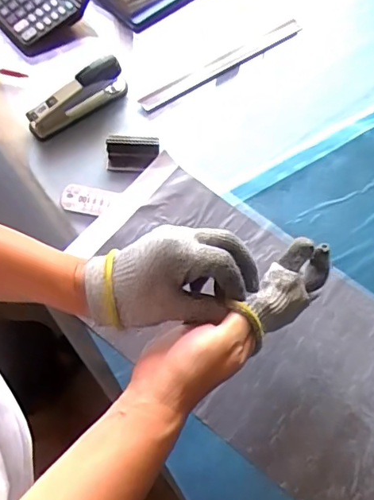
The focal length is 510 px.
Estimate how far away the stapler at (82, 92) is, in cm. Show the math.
Edge pixels: (28, 124), (121, 70)
Actual span: about 15.5 cm
Span in the image = sqrt((121 - 28)^2 + (124 - 70)^2) = 108 px
Depth = focal length * actual span / span in the image = 510 * 15.5 / 108 = 73.2 cm
